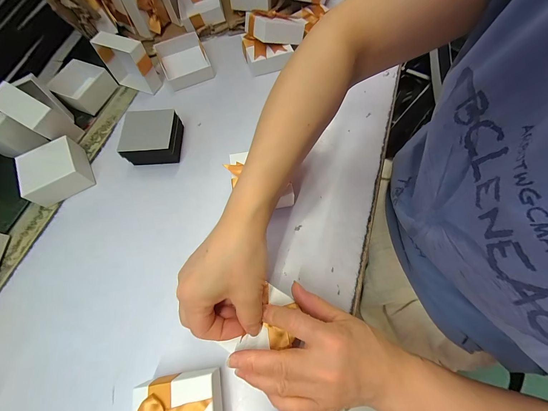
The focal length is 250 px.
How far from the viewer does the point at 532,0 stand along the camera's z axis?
0.466 ft

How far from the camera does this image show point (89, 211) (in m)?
0.316

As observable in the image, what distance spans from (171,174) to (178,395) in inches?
9.76

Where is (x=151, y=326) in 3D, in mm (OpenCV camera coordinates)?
(-132, 131, 267)

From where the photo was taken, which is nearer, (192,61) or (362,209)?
(362,209)

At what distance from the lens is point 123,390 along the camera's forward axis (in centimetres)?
24.6

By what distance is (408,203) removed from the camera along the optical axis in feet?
0.870

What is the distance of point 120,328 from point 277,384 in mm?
183

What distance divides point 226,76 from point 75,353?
41.8 centimetres

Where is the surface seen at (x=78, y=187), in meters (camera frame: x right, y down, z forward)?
(-0.254, -0.024, 0.322)

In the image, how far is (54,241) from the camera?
0.988 feet

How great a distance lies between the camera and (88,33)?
14.45 inches

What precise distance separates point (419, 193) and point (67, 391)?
40.3 centimetres

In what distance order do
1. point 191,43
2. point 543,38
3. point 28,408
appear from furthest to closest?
point 191,43 > point 28,408 > point 543,38

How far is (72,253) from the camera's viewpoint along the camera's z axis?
0.294 metres

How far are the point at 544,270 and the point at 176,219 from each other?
327 mm

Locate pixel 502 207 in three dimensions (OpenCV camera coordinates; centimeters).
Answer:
(14.2, 0.1, 15.3)

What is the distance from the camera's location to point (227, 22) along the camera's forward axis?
17.10 inches

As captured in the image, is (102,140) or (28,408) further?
(102,140)

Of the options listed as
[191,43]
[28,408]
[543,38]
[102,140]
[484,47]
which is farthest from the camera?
[191,43]

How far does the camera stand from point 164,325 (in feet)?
0.874

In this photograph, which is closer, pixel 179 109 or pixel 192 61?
pixel 179 109

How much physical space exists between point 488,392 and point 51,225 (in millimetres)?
487
